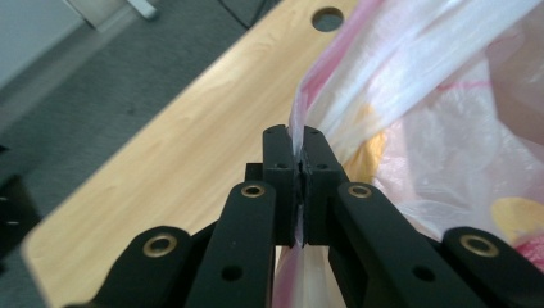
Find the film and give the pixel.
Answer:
[436,128]

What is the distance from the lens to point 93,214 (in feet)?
1.252

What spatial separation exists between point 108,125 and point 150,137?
93.7 cm

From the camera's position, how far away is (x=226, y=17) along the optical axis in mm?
1266

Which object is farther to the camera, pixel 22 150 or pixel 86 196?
pixel 22 150

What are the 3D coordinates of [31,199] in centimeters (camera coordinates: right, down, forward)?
(-98.3, 19.0, 113.1)

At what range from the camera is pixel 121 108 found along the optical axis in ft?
3.930

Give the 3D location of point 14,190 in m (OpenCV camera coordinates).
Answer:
(-1.074, 0.156, 1.157)

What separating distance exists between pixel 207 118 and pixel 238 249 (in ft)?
1.185

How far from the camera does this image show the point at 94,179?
15.76 inches

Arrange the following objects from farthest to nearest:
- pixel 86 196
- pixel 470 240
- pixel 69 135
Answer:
pixel 69 135 > pixel 86 196 > pixel 470 240

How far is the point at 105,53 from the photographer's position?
1321 millimetres

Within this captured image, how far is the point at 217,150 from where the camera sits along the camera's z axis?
0.381 meters

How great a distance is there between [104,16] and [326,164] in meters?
1.725

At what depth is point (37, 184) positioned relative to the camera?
1149 mm

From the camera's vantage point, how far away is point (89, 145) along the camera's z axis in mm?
1164

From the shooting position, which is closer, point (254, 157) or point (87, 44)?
point (254, 157)

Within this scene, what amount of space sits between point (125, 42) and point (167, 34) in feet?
0.715
